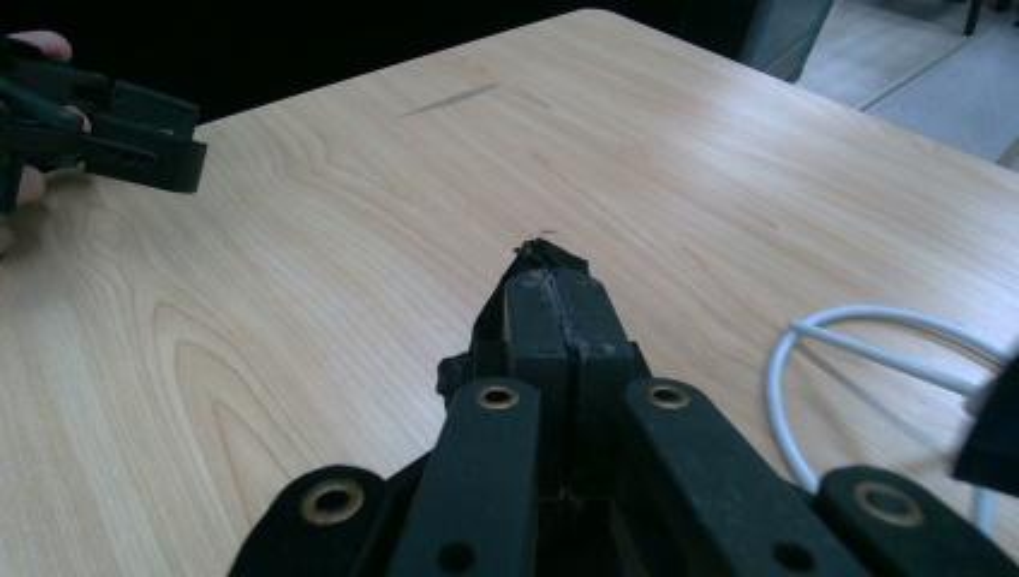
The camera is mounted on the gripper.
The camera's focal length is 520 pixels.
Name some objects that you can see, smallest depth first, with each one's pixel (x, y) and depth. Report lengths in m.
1. black plastic part: [888, 520], 0.064 m
2. black plastic part: [988, 457], 0.096 m
3. black plastic part: [51, 114], 0.188 m

